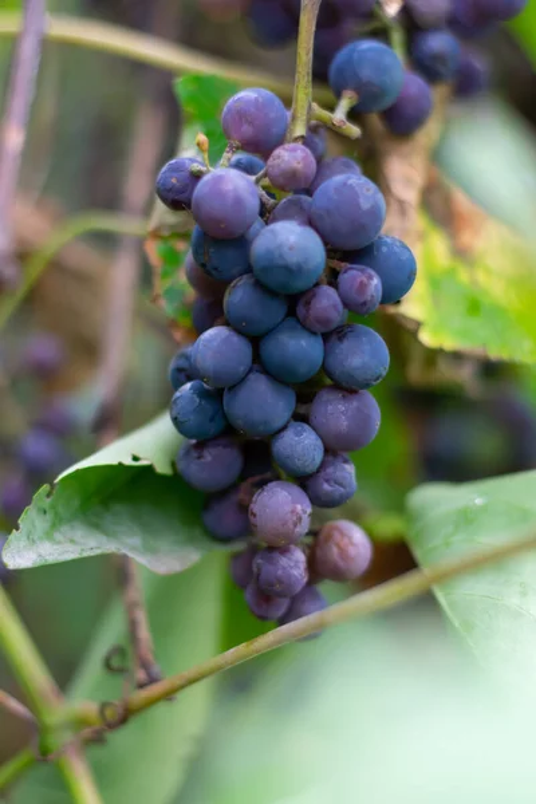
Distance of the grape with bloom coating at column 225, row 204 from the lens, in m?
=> 0.259 meters
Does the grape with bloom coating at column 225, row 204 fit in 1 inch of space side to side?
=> yes
